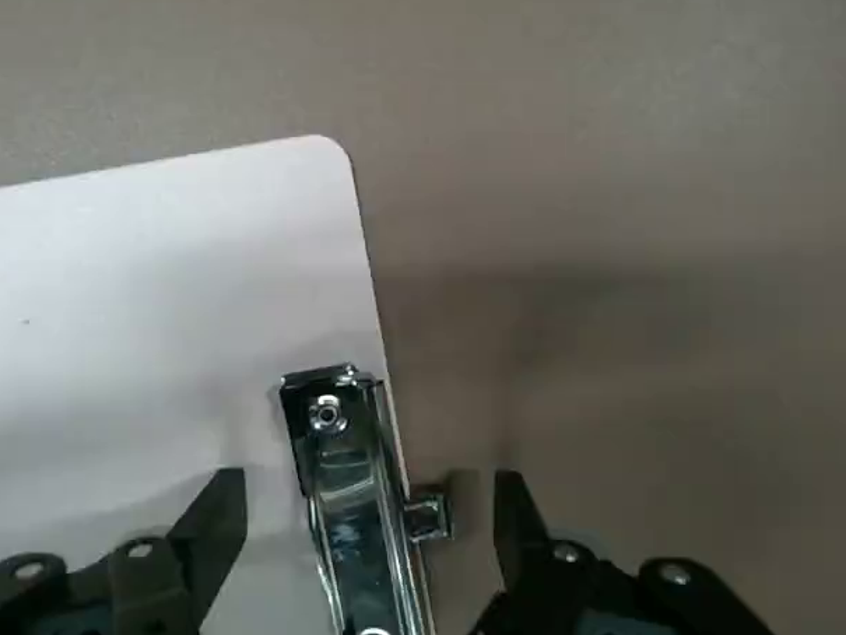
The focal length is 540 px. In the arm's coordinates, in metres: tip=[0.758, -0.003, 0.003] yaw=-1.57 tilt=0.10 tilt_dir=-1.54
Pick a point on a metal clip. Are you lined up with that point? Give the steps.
Metal clip: at (357, 500)
Going straight down, the gripper lands at: (372, 488)
Offset right in the image ≈ -0.004 m
Offset up in the image ≈ 0.001 m
Image right, in the arm's axes = (cos(yaw), sin(yaw)) = (cos(-1.57), sin(-1.57)) = (0.001, -1.000)
Image up, in the arm's axes = (-sin(yaw), cos(yaw)) = (1.000, 0.001)
Move = offset right × image right + offset up × image up = -0.004 × (0.001, -1.000) + 0.001 × (1.000, 0.001) = (0.001, 0.004) m
Goal = tip + move = (0.758, -0.003) + (0.001, 0.004) = (0.759, 0.001) m
Distance to move = √(0.001² + 0.004²) = 0.004 m
Lined up (within 0.02 m)? 0.004 < 0.02, so yes
